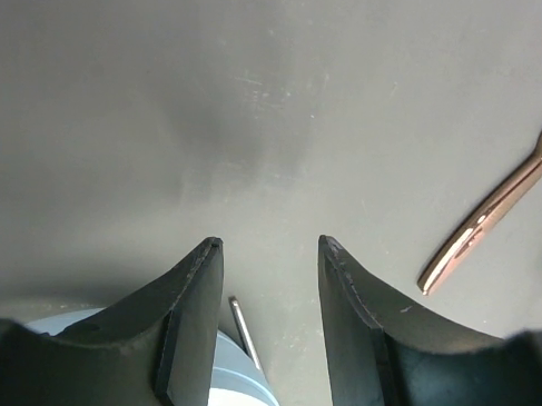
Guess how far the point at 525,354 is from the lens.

3.4 centimeters.

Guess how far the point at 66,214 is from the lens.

14.8 centimeters.

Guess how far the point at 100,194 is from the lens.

14.8 centimeters.

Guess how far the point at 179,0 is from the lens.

12.3 centimeters.

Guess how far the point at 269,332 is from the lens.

22.5 centimeters.

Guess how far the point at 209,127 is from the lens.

14.9 centimeters.

